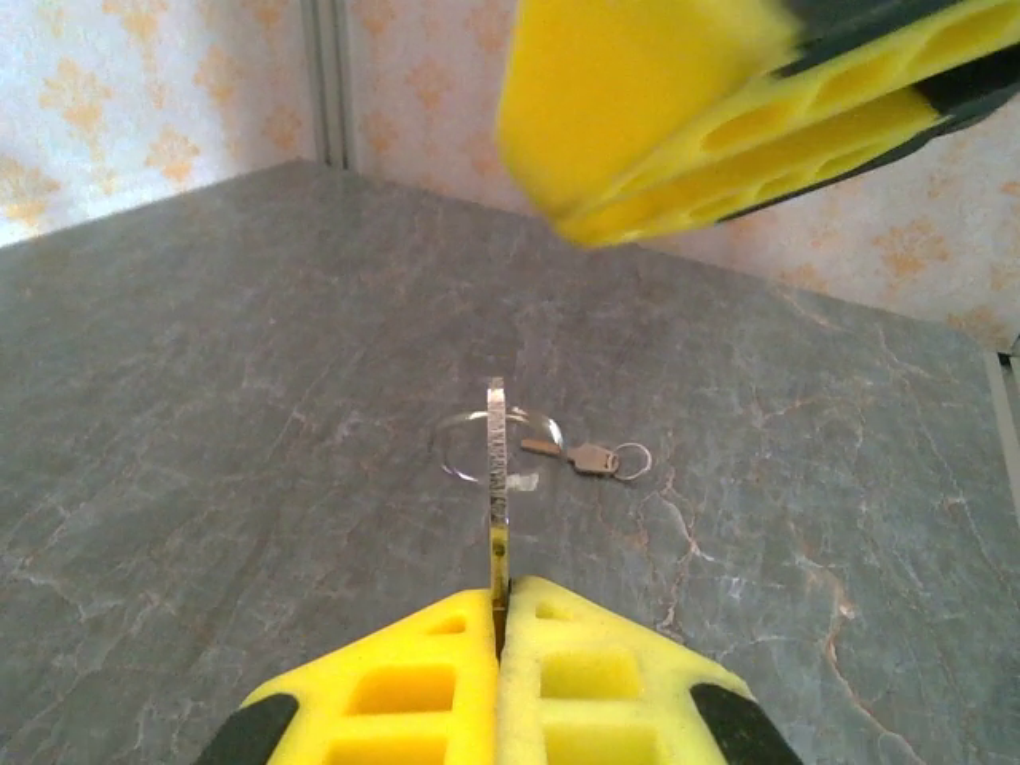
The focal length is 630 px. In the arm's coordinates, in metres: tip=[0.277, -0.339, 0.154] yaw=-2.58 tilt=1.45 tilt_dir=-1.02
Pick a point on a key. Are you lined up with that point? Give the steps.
Key: pixel (593, 461)
Where the gripper would land if it went straight down: (510, 616)
Offset right in the picture ≈ 0.053 m
Offset up in the picture ≈ 0.196 m
Picture right, in the arm's axes = (cos(yaw), sin(yaw)) = (cos(-2.58), sin(-2.58)) = (-0.846, -0.533)
Picture up, in the arm's axes = (-sin(yaw), cos(yaw)) = (0.533, -0.846)
Move = offset right × picture right + offset up × picture up = 0.053 × (-0.846, -0.533) + 0.196 × (0.533, -0.846) = (0.060, -0.194) m
New position = tip + move = (0.277, -0.339) + (0.060, -0.194) = (0.337, -0.533) m
Distance to move = √(0.060² + (-0.194)²) = 0.203 m
Lined up (within 0.02 m)? 0.203 ≥ 0.02, so no
